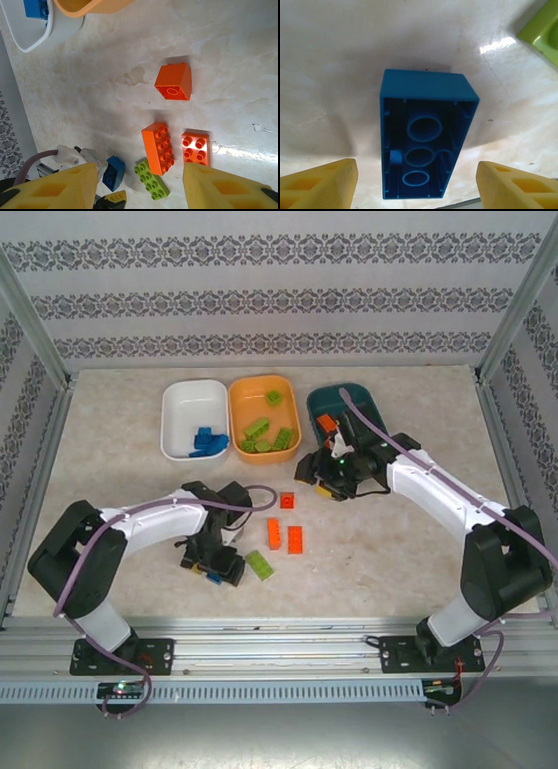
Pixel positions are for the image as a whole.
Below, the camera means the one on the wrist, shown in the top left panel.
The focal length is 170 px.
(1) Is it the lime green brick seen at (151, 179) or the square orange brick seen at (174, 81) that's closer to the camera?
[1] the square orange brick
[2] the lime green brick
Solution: 1
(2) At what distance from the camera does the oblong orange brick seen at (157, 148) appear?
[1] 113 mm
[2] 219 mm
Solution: 2
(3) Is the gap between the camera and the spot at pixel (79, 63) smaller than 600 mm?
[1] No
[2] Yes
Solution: 2
